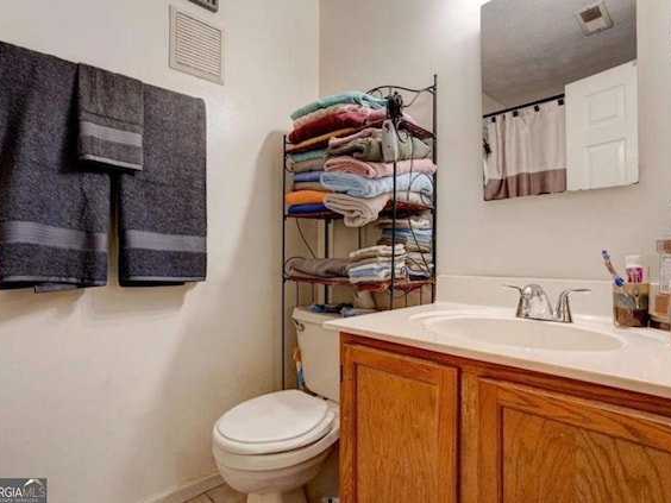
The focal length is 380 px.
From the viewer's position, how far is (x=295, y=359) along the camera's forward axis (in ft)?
5.58

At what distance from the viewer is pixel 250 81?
1681 mm

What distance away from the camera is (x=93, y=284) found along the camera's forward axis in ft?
3.97

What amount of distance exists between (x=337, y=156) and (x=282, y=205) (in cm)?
56

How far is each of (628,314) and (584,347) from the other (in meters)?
0.13

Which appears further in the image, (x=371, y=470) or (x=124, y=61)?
(x=124, y=61)

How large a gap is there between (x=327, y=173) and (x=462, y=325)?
678 mm

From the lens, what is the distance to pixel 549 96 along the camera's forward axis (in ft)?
3.73

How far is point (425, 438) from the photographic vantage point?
81cm

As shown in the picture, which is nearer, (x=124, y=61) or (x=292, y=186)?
(x=124, y=61)

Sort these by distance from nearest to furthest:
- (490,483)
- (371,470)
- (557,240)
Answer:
(490,483), (371,470), (557,240)

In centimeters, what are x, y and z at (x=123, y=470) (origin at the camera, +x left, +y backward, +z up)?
(74, -135, -76)

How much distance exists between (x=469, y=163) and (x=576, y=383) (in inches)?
35.6

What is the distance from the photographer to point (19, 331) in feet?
3.84

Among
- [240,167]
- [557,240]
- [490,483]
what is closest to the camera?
[490,483]

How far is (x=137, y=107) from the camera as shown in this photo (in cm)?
130

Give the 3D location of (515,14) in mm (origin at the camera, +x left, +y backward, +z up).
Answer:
(-592, -1207, 776)

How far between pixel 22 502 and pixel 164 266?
79cm

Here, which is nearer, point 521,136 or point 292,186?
point 521,136

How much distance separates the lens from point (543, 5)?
1.15m

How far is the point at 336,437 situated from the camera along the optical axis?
4.07ft

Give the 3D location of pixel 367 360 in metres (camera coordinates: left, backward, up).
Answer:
(-0.08, -0.95, -0.28)

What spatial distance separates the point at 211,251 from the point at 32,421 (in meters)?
0.76
